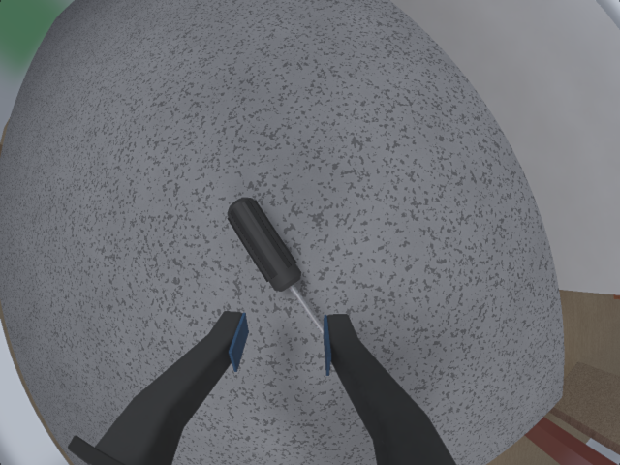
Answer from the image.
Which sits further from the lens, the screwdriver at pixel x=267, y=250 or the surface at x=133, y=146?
surface at x=133, y=146
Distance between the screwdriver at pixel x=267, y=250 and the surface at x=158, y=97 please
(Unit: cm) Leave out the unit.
19.8
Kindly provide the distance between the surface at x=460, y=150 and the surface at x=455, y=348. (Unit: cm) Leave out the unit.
16.2
